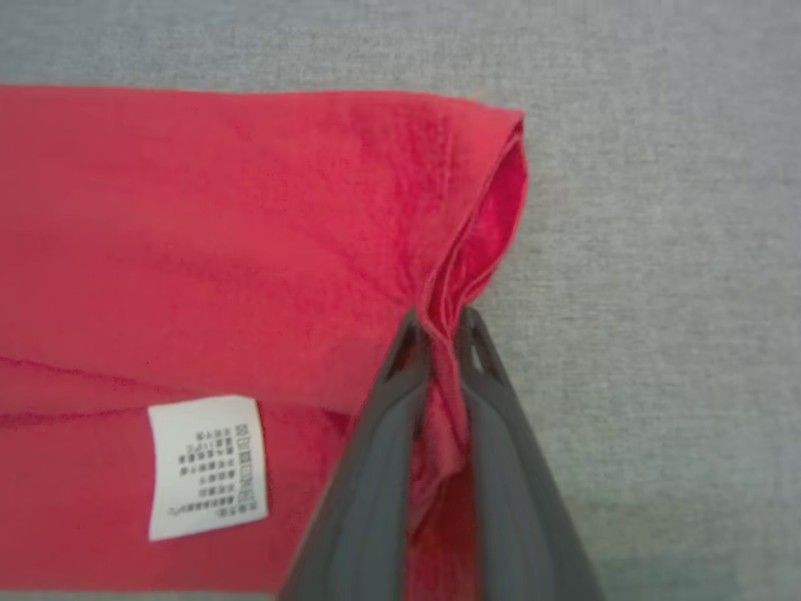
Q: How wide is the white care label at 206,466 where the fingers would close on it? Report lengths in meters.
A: About 0.028 meters across.
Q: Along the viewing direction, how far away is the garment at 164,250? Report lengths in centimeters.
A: 11.0 centimeters from the camera.
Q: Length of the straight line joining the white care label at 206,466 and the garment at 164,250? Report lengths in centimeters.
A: approx 5.8 centimeters
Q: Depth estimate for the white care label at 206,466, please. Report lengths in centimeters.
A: It's roughly 10.2 centimeters from the lens.
